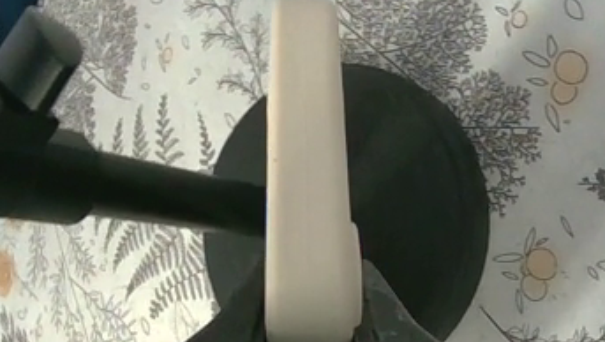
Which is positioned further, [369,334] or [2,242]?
[2,242]

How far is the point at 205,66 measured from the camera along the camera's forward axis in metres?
0.348

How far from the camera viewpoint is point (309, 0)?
134 mm

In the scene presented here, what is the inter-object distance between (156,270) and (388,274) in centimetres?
16.0

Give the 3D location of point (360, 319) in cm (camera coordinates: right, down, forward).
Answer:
(0.8, 2.1, 10.6)

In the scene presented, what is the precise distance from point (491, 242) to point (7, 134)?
15.1cm

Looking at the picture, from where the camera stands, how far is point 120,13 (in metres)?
0.399

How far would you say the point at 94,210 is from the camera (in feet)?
0.570

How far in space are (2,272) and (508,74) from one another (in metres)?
0.347

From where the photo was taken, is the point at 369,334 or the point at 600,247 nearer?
the point at 369,334

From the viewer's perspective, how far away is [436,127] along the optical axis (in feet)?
0.794

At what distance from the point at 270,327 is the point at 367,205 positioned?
13.7cm

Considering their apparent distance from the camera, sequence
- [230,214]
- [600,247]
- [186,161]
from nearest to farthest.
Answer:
[230,214] < [600,247] < [186,161]

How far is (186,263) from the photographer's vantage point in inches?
13.62

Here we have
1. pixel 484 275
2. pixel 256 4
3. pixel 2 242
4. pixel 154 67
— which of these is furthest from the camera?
pixel 2 242

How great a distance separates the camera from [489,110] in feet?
0.808

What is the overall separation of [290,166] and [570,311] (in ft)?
0.466

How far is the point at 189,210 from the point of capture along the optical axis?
0.600 ft

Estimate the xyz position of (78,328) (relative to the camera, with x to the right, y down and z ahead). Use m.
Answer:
(-0.118, 0.083, 0.404)

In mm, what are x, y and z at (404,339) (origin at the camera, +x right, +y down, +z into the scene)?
(13, 22, 100)

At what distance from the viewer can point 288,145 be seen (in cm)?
11.5

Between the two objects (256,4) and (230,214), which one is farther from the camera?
(256,4)

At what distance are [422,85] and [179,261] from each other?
0.148m
